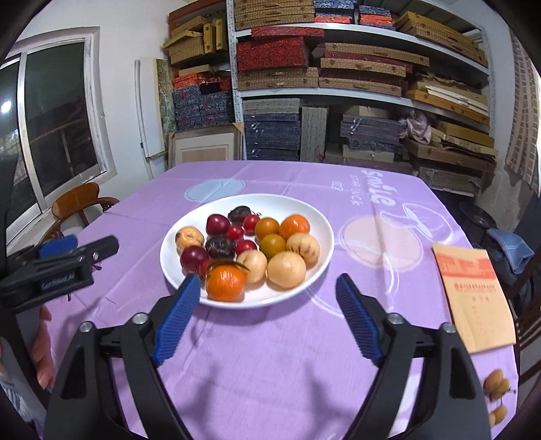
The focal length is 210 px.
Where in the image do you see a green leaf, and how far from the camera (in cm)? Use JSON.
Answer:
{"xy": [226, 263], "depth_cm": 22.3}

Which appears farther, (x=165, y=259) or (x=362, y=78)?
(x=362, y=78)

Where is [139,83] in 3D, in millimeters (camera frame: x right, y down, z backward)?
(-953, -1046, -1067)

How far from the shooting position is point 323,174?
23.47 inches

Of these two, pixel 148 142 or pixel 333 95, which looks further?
pixel 148 142

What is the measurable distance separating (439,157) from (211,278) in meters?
1.400

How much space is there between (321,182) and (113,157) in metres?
1.375

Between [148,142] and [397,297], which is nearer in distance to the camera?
[397,297]

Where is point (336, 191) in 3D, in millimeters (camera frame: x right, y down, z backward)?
(174, -79, -495)

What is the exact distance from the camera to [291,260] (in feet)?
0.781

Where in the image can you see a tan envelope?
[473,294]

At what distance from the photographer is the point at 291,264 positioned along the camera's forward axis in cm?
23.5

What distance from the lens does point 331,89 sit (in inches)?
41.23

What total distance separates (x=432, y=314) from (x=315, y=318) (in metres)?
0.165

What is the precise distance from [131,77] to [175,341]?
1740 mm

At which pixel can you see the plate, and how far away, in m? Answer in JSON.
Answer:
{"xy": [321, 219], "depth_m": 0.325}

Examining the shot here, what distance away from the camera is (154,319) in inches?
2.64

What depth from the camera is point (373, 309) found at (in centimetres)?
7.0

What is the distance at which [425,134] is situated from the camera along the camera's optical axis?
1.019 m

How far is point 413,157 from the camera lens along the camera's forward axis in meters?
1.085
